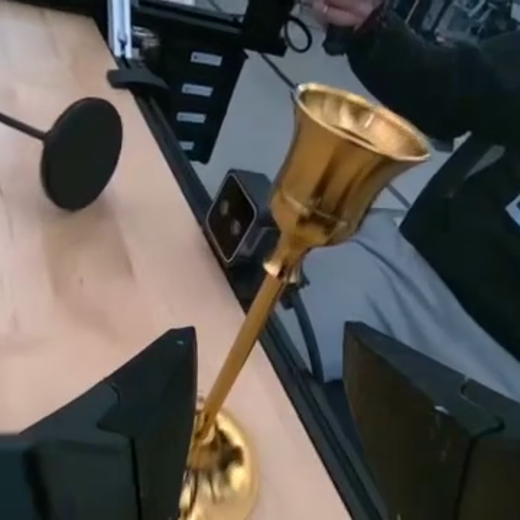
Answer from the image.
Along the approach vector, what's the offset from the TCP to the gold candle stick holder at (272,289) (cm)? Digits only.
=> 2.5
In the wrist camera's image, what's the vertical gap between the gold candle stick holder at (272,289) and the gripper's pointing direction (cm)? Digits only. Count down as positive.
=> -0.4
